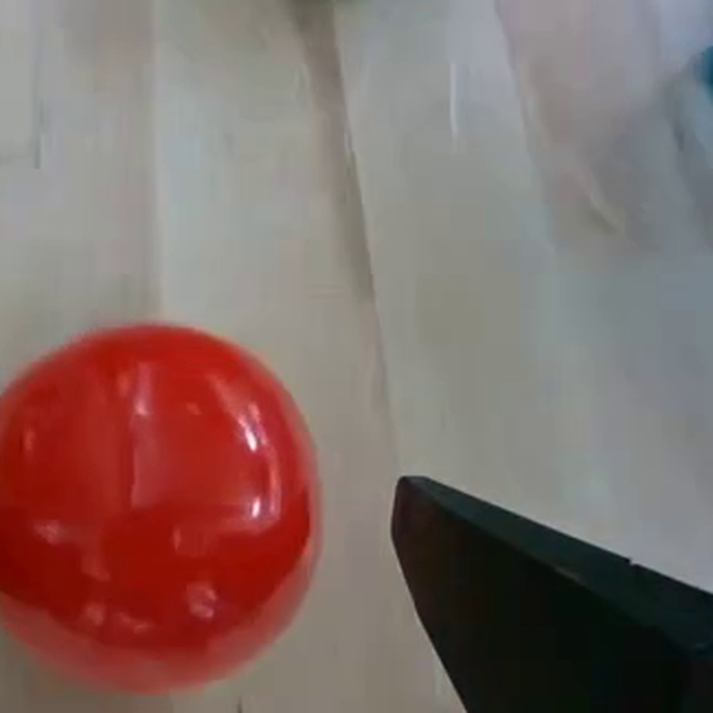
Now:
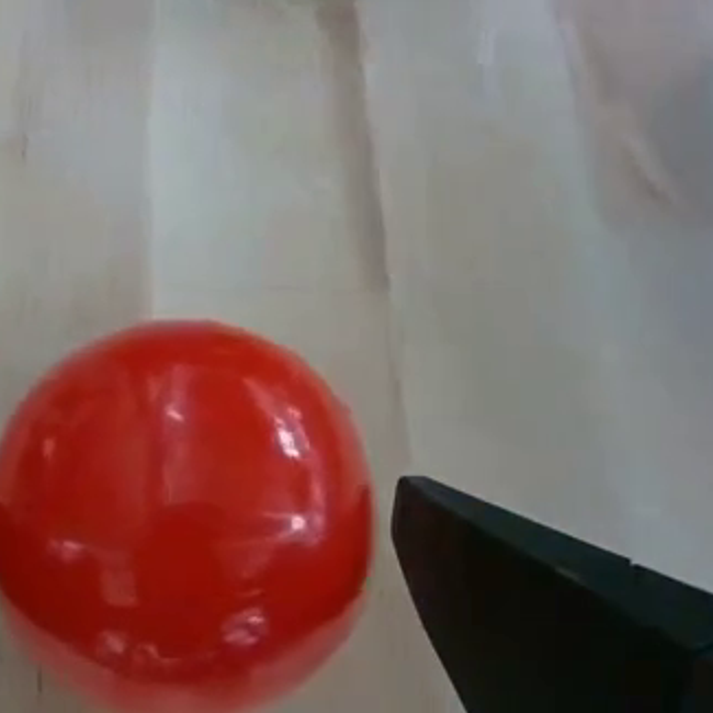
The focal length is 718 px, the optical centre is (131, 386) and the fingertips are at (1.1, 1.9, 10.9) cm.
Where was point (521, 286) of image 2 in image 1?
[489, 299]
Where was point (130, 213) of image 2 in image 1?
[138, 225]
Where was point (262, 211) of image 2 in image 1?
[258, 226]
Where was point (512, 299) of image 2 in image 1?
[482, 310]
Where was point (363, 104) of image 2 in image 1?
[345, 133]
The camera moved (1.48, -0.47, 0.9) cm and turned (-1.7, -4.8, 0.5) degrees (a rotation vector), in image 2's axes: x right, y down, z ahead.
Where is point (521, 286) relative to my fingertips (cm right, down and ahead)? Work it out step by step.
Match in image 1: (489, 299)
Lens distortion: small
Corrected for the turn = (489, 299) rotated by (1.7, 4.8, -0.5) degrees = (568, 269)
Disparity in x = 568 - 521 = 47 px
Pixels from centre = 568 - 131 = 437 px
Depth = (focal length * move right - pixels from centre * move ahead) / disparity = (718 * 1.48 - 437 * 0.9) / 47 = (1062.64 - 393.3) / 47 = 669.34 / 47 = 14.2 cm
Right of the camera = (x - centre x) * depth / focal length = (521 - 131) * 14.2 / 718 = 7.7 cm
Down from the camera = (y - centre y) * depth / focal length = (286 - 386) * 14.2 / 718 = -2.0 cm
From the fingertips = (right, down, depth) - fingertips = (7.7, -2.0, 14.2) - (1.1, 1.9, 10.9) = (6.6, -3.9, 3.3) cm
Between the fingers? no
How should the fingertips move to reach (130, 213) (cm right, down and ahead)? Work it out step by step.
Match in image 1: (138, 225)
Lens distortion: small
Corrected for the turn = (138, 225) rotated by (1.7, 4.8, -0.5) degrees = (197, 201)
Disparity in x = 197 - 130 = 67 px
Pixels from centre = 197 - 131 = 66 px
Depth = (focal length * move right - pixels from centre * move ahead) / disparity = (718 * 1.48 - 66 * 0.9) / 67 = (1062.64 - 59.4) / 67 = 1003.24 / 67 = 15.0 cm
Right of the camera = (x - centre x) * depth / focal length = (130 - 131) * 15.0 / 718 = 0.0 cm
Down from the camera = (y - centre y) * depth / focal length = (213 - 386) * 15.0 / 718 = -3.6 cm
From the fingertips = (right, down, depth) - fingertips = (0.0, -3.6, 15.0) - (1.1, 1.9, 10.9) = (-1.1, -5.5, 4.1) cm
Between the fingers? no
